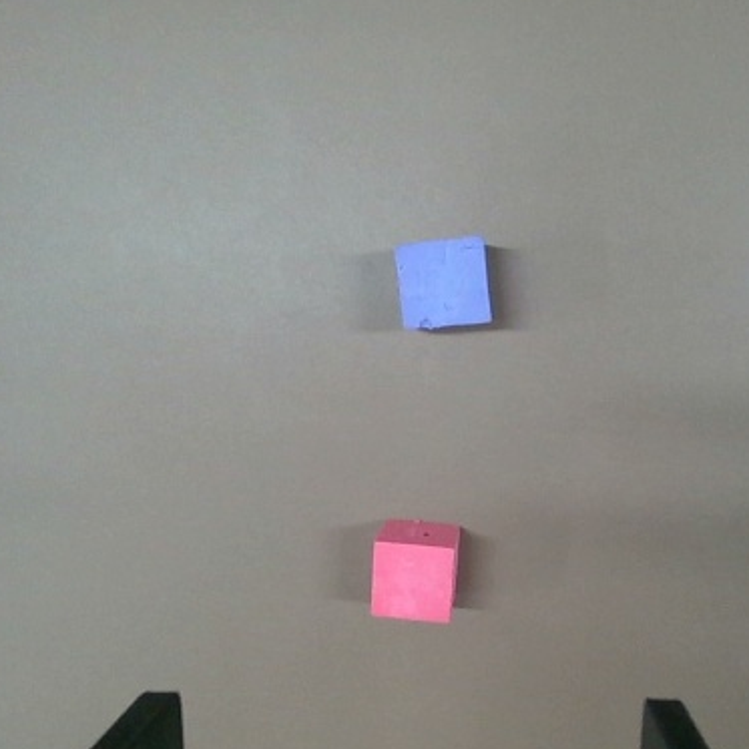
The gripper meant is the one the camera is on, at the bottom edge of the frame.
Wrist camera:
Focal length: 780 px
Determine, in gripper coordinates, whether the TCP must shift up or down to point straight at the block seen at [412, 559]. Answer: down
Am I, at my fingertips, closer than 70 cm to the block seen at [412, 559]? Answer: yes
